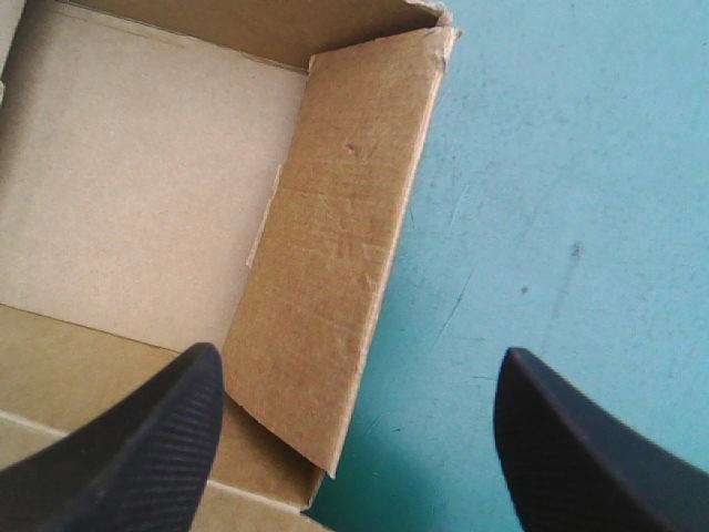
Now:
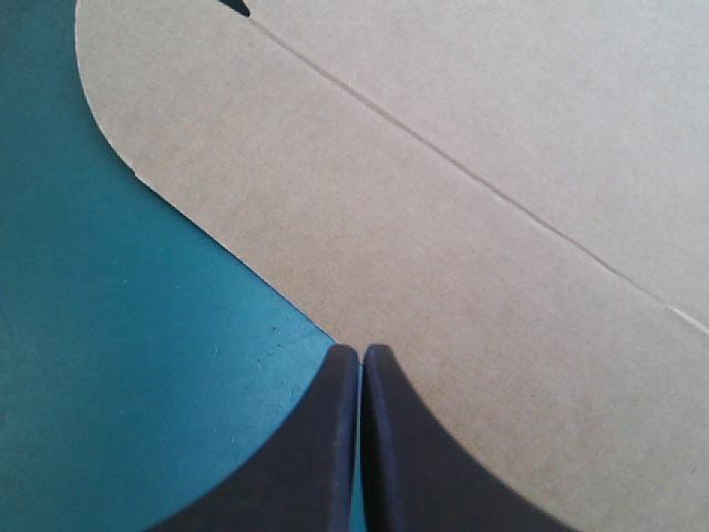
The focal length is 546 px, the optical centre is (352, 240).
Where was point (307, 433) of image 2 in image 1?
on the gripper
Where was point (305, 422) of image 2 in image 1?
on the gripper
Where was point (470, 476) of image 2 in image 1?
on the gripper
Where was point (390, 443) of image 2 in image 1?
on the gripper
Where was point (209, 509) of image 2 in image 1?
on the gripper
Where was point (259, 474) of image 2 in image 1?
on the gripper
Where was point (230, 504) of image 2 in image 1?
on the gripper
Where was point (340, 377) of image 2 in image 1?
on the gripper
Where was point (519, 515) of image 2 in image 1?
on the gripper
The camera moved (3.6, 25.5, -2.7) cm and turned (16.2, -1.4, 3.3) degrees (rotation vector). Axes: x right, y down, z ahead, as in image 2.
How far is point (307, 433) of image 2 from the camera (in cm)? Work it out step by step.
In image 1: it moves with the camera, so can't triangulate
Depth ≈ 8.3 cm
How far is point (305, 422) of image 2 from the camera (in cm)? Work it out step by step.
In image 1: it moves with the camera, so can't triangulate
Depth ≈ 8.6 cm
